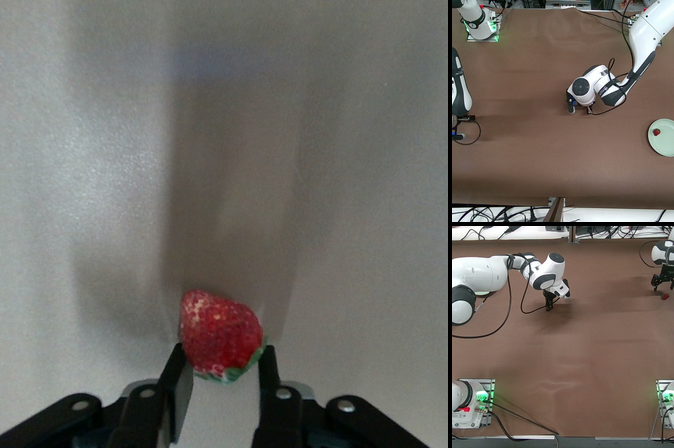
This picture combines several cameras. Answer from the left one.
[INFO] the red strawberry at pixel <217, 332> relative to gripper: Left: 0 cm / up: 3 cm / back: 3 cm.
